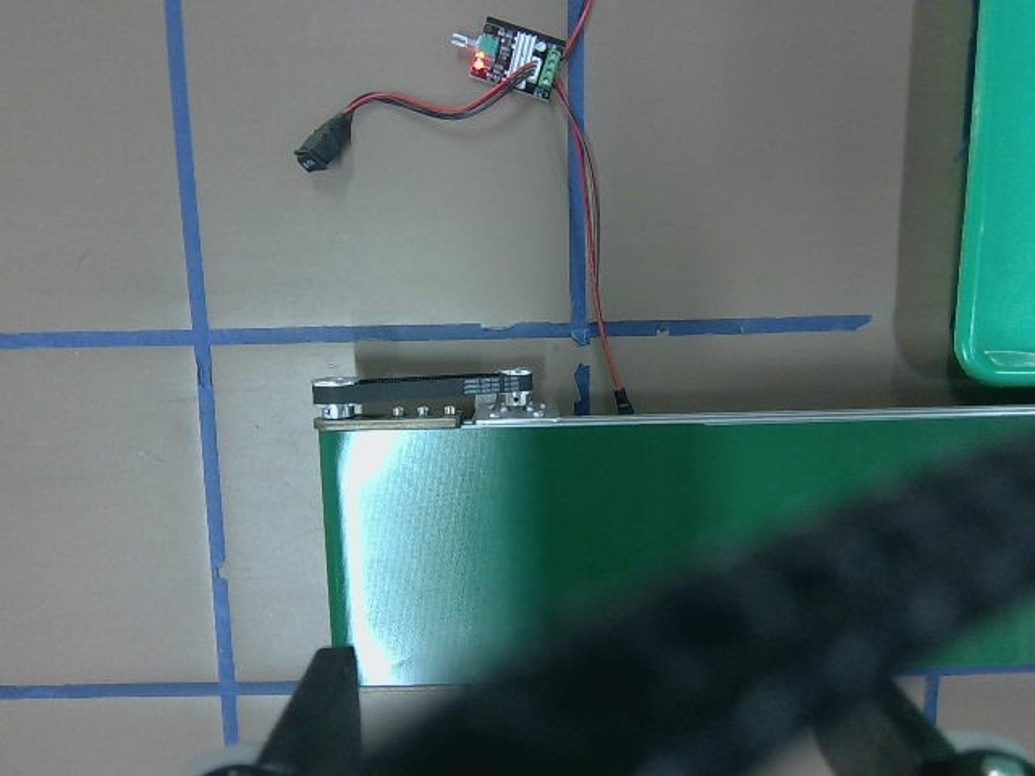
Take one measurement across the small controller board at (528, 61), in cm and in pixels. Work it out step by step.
Real size ≈ 5.2 cm
Opposite edges: (475, 45), (558, 71)
Size in pixels = √((558 - 475)² + (71 - 45)²) = 87 px
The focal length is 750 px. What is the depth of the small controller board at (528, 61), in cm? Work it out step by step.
Depth = focal length · real size / size in pixels = 750 · 5.2 / 87 = 44.8 cm
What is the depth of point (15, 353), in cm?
47.8
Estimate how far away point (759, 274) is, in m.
0.475
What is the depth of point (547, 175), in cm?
46.5
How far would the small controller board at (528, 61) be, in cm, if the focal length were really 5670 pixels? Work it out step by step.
Depth = focal length · real size / size in pixels = 5670 · 5.2 / 87 = 338.9 cm
